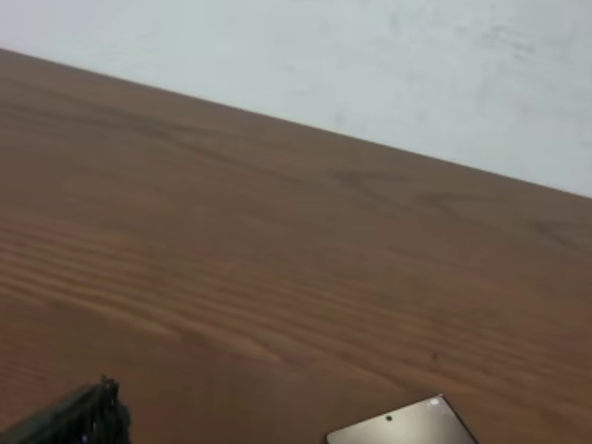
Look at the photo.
The actual distance between the surface at (279, 379) and the surface at (547, 384) is close to 174 millimetres.
From the camera, the surface at (504, 65) is more distant than the surface at (179, 353) by 223 millimetres.
Between the surface at (504, 65) and the surface at (567, 124), the distance is 99 millimetres.
By my estimate, the surface at (547, 384) is 332 millimetres from the camera.
As the crow flies, the surface at (247, 89) to the surface at (179, 353) is 372 millimetres.
Along the camera's viewing axis, the surface at (279, 379) is 312 millimetres out.
The camera depth at the surface at (567, 124) is 558 millimetres.
